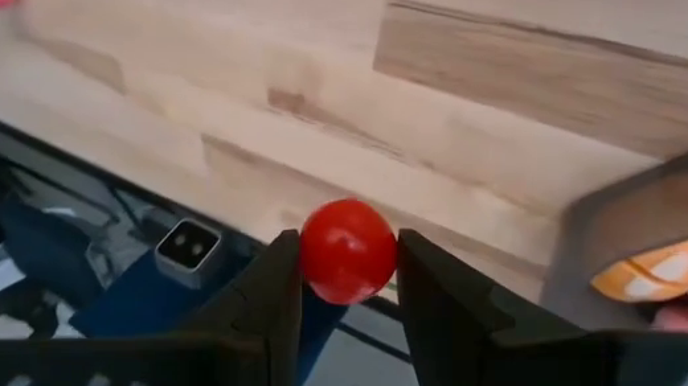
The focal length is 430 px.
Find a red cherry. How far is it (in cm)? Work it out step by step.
Location: (349, 249)
Endpoints: (348, 200), (348, 303)
Span in pixels = 303 - 200 = 103 px
Physical span ≈ 2.6 cm
Distance from the camera = focal length * physical span / span in pixels = 430 * 2.6 / 103 = 10.9 cm
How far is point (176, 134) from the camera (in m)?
0.330
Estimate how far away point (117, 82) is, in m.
0.325
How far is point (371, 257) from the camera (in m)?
0.101
